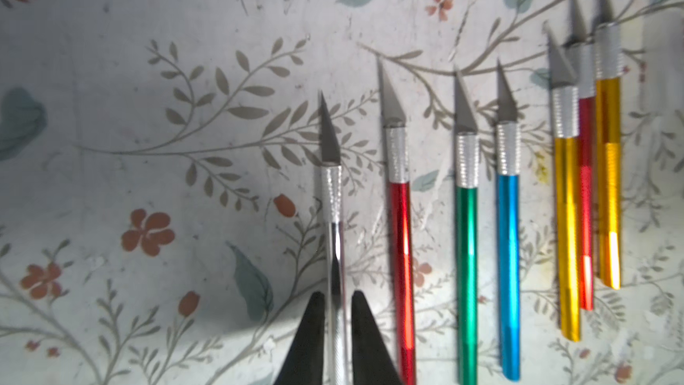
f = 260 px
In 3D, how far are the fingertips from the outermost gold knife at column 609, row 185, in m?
0.132 metres
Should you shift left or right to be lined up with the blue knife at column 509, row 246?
right
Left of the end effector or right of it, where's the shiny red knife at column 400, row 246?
right
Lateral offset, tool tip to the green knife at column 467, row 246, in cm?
5.5 centimetres right
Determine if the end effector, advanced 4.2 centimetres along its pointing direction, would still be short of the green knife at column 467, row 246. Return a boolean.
false
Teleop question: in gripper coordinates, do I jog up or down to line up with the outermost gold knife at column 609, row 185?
up
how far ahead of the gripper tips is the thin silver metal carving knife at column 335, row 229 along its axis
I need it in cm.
1.8 centimetres
